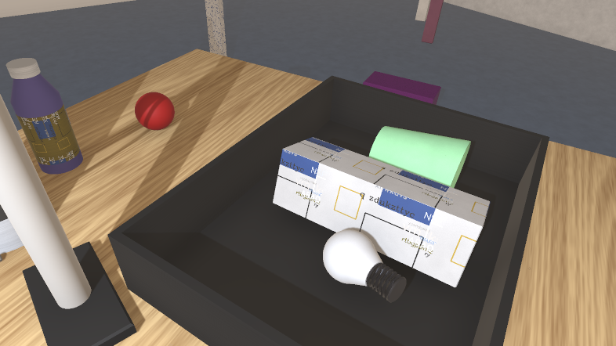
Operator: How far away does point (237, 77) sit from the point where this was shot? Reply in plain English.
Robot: The depth of point (237, 77) is 29.7 in.
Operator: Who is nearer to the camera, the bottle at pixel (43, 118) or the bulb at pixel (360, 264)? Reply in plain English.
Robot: When the bottle at pixel (43, 118) and the bulb at pixel (360, 264) are compared by distance to the camera, the closer is the bulb.
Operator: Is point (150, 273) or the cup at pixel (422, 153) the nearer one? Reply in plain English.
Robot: Measured from the camera, the closer of point (150, 273) and the cup at pixel (422, 153) is point (150, 273).
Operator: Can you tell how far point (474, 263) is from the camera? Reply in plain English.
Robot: Relative to the camera, point (474, 263) sits at a depth of 16.4 in.
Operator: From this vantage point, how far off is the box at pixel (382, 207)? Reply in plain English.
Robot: The camera sees the box at pixel (382, 207) at a depth of 15.0 in.
